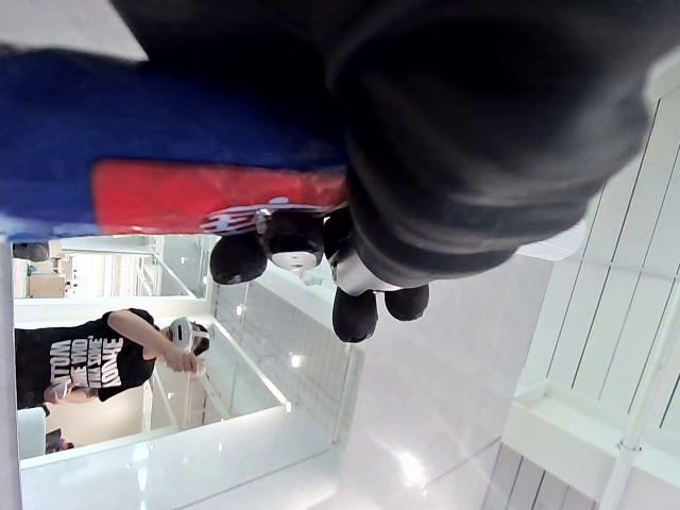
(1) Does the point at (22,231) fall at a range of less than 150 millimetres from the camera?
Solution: yes
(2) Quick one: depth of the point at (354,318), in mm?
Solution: 127 millimetres
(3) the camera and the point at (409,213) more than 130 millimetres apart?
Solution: no
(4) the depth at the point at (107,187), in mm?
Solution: 60 millimetres
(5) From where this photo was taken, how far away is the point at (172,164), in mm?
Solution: 63 millimetres
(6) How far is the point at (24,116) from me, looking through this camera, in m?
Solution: 0.051 metres
